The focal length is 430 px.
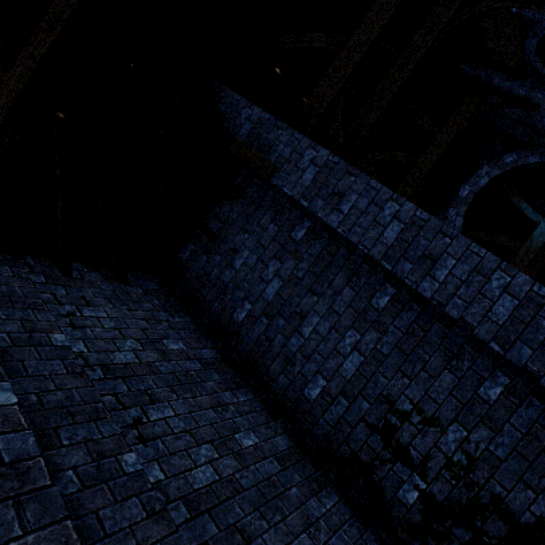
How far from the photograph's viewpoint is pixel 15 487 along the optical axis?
3.04 m

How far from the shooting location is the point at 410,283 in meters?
5.15

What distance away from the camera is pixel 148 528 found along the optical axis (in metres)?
3.49

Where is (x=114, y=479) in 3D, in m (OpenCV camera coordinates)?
(-1.21, 1.57, 3.65)

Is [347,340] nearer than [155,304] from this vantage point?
Yes

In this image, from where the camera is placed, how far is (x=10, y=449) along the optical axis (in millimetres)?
3228

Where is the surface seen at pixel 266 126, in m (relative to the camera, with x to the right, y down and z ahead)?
(-0.09, -2.30, 6.49)

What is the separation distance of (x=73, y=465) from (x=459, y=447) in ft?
12.7

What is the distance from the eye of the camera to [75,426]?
12.6 feet

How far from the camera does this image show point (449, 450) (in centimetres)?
500

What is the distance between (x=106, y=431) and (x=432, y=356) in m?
3.55

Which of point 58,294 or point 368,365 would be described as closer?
point 58,294

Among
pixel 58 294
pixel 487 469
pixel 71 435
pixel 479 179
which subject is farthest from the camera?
pixel 479 179

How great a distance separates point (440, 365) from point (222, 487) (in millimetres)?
2716

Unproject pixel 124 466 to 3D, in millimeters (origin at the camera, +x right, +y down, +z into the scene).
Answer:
(-1197, 1543, 3805)

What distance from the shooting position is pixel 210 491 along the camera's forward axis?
164 inches

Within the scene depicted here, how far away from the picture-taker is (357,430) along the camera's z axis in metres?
5.54

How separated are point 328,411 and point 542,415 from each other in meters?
2.41

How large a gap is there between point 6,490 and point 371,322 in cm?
401

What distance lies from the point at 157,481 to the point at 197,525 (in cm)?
47

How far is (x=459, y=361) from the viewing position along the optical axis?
5031 millimetres

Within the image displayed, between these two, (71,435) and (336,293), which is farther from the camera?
(336,293)

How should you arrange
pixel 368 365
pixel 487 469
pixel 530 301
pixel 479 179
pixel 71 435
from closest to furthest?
1. pixel 71 435
2. pixel 530 301
3. pixel 487 469
4. pixel 368 365
5. pixel 479 179
